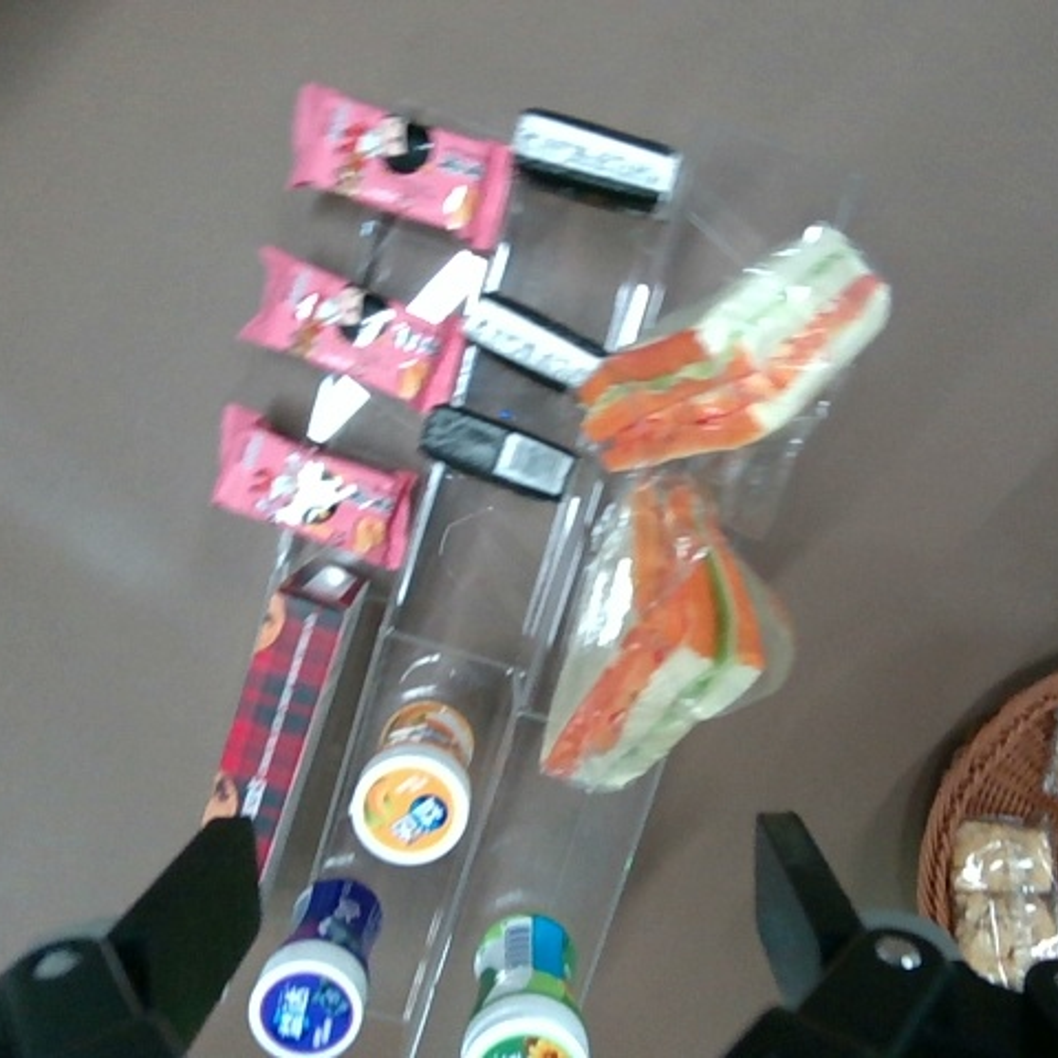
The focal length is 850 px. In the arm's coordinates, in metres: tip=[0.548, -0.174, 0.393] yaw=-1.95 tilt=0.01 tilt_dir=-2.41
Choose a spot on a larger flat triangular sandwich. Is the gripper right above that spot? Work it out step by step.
Larger flat triangular sandwich: pixel (657, 642)
Going straight down, the gripper lands at: (549, 531)
Offset right in the image ~ 0.043 m
Offset up in the image ~ -0.011 m
Image right, in the arm's axes = (cos(yaw), sin(yaw)) = (cos(-1.95), sin(-1.95)) = (-0.370, -0.929)
Image up, in the arm's axes = (-sin(yaw), cos(yaw)) = (0.929, -0.370)
Move = offset right * image right + offset up * image up = 0.043 * (-0.370, -0.929) + (-0.011) * (0.929, -0.370) = (-0.026, -0.036) m
New position = tip + move = (0.548, -0.174) + (-0.026, -0.036) = (0.522, -0.210) m
Distance to move = sqrt((-0.026)**2 + (-0.036)**2) = 0.044 m
Lined up (within 0.02 m)? 0.044 >= 0.02, so no
